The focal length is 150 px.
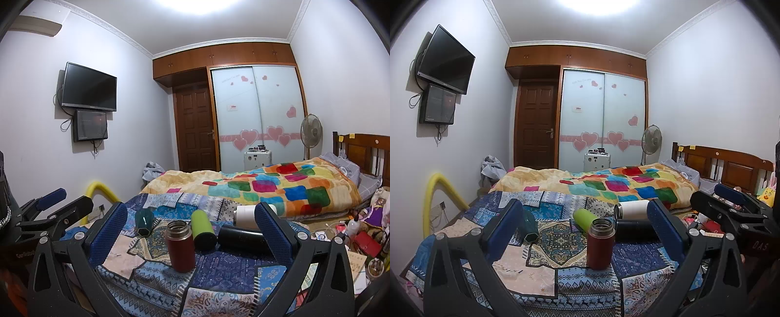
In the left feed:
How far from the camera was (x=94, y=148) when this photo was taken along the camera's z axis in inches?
50.54

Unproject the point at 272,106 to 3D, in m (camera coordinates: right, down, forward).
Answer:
(1.246, -0.837, 1.943)

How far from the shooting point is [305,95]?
168.4cm

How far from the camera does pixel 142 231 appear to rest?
17.58 inches

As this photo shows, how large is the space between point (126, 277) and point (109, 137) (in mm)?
1560

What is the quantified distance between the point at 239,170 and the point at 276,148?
2.215 feet

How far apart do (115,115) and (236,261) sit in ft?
6.00

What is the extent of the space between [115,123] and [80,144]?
0.56 meters

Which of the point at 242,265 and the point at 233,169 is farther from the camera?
the point at 233,169

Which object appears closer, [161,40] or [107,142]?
[107,142]

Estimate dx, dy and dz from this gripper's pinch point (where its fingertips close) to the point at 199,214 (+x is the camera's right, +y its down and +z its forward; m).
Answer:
(0.027, 0.139, 0.349)

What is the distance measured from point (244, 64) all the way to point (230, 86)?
1.546 ft

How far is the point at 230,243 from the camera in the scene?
34.3 centimetres

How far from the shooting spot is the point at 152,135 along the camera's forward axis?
238.9cm

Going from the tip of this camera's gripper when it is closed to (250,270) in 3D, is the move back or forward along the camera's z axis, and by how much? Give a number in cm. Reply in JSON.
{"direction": "forward", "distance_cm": 13.1}

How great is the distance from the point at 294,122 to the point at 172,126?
92.44 inches

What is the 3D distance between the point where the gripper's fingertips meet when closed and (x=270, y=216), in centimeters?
6.7

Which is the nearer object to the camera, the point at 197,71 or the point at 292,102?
the point at 292,102

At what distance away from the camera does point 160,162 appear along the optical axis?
2630mm

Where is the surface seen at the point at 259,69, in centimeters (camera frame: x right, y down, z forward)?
(109.5, -146.3, 188.6)

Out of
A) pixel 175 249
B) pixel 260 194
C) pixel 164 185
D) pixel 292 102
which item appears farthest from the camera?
pixel 292 102

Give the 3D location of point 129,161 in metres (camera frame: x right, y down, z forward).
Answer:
(-0.790, 0.001, 1.815)

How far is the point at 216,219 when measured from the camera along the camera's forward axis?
68.3 cm

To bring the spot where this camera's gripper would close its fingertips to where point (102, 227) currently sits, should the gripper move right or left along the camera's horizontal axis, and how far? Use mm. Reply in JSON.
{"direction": "left", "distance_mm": 57}

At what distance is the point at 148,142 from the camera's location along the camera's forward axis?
2.28 m

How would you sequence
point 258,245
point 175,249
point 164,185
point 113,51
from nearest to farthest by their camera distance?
point 175,249
point 258,245
point 164,185
point 113,51

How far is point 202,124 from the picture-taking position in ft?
9.58
